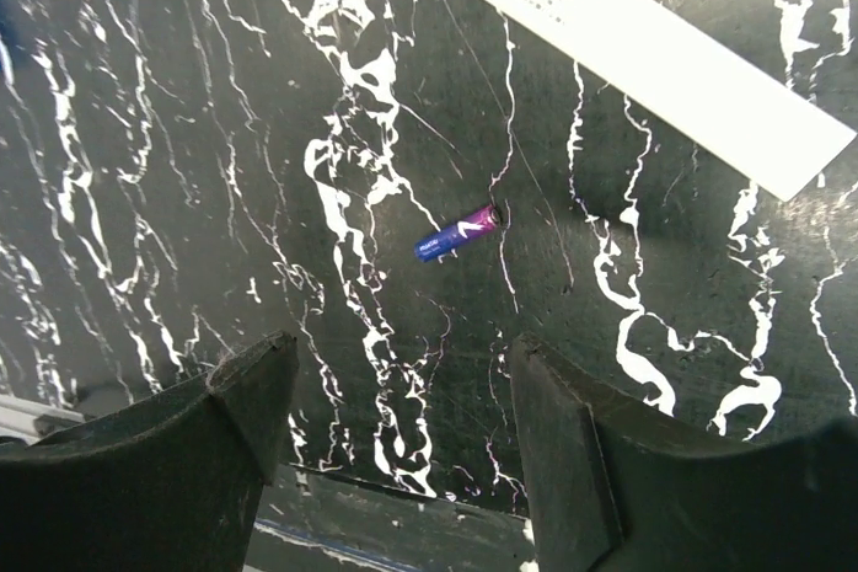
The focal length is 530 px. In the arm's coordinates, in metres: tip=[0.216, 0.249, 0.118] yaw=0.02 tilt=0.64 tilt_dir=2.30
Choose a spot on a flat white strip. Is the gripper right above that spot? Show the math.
Flat white strip: at (668, 74)
Spot straight below the gripper: (511, 236)
Error right in the picture ~ 0.054 m
Error up in the picture ~ 0.069 m
Picture right, in the arm's axes = (cos(yaw), sin(yaw)) = (cos(0.02), sin(0.02)) = (1.000, 0.020)
Picture up, in the arm's axes = (-sin(yaw), cos(yaw)) = (-0.020, 1.000)
Move = error right * picture right + error up * picture up = 0.054 * (1.000, 0.020) + 0.069 * (-0.020, 1.000) = (0.053, 0.070) m
New position = tip + move = (0.216, 0.249) + (0.053, 0.070) = (0.269, 0.319) m
Length of the move = sqrt(0.053**2 + 0.070**2) = 0.088 m
Lined up (within 0.02 m)? 0.088 >= 0.02, so no
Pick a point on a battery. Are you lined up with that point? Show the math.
Battery: at (459, 234)
Spot straight below the gripper: (511, 236)
Error right in the picture ~ -0.021 m
Error up in the picture ~ 0.001 m
Picture right, in the arm's axes = (cos(yaw), sin(yaw)) = (cos(0.02), sin(0.02)) = (1.000, 0.020)
Picture up, in the arm's axes = (-sin(yaw), cos(yaw)) = (-0.020, 1.000)
Move = error right * picture right + error up * picture up = -0.021 * (1.000, 0.020) + 0.001 * (-0.020, 1.000) = (-0.021, 0.001) m
New position = tip + move = (0.216, 0.249) + (-0.021, 0.001) = (0.195, 0.250) m
Length of the move = sqrt((-0.021)**2 + 0.001**2) = 0.021 m
Lined up (within 0.02 m)? 0.021 >= 0.02, so no
